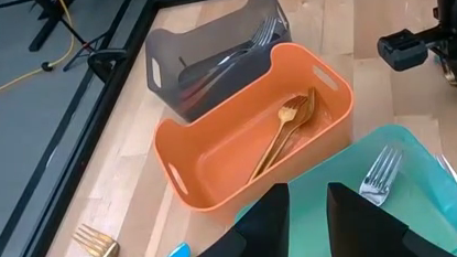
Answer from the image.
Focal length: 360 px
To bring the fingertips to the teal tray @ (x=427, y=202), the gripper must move 0.143m right, 0.128m down and 0.213m forward.
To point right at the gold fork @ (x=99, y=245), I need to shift 0.221m left and 0.217m down.
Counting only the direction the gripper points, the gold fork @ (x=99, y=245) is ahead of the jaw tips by 0.260m.
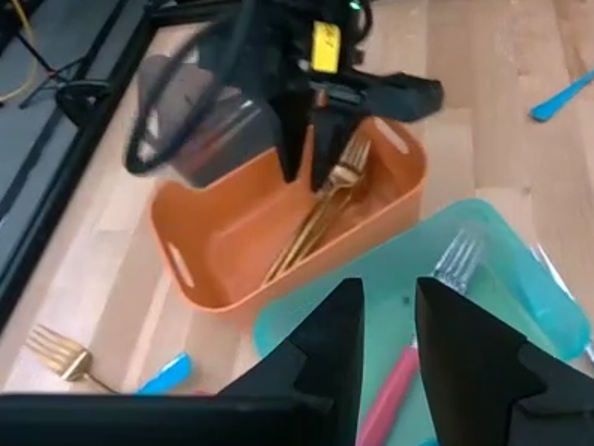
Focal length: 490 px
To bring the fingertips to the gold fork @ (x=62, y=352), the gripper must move 0.253m left, 0.201m down and 0.253m forward.
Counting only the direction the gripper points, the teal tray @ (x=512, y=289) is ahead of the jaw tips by 0.225m.
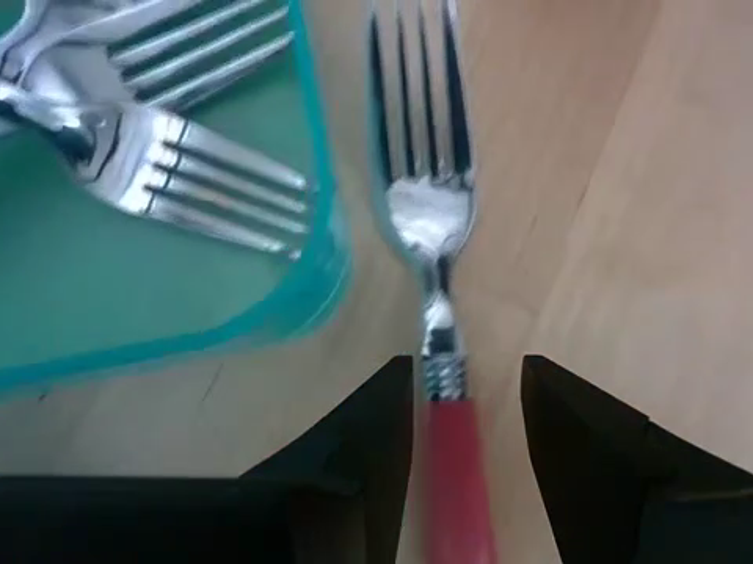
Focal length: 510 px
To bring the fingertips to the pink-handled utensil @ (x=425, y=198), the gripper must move 0.008m left, 0.033m up and 0.030m forward.
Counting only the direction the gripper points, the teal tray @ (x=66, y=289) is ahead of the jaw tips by 0.023m.
